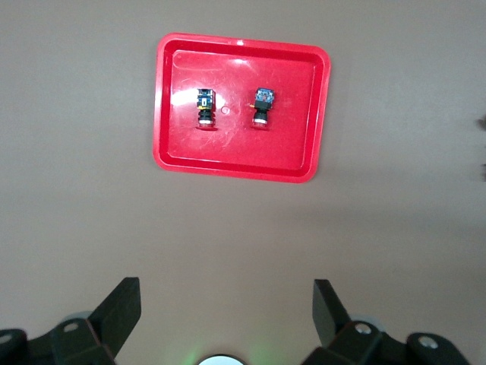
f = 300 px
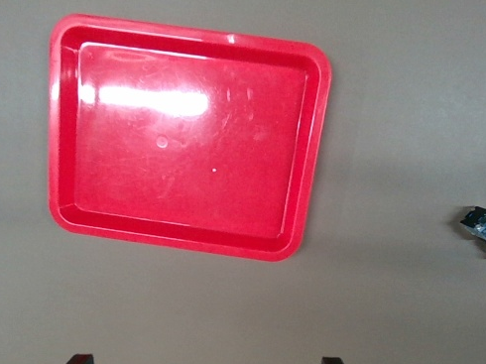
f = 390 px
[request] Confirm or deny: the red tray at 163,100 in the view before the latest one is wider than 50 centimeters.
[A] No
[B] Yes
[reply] [A] No
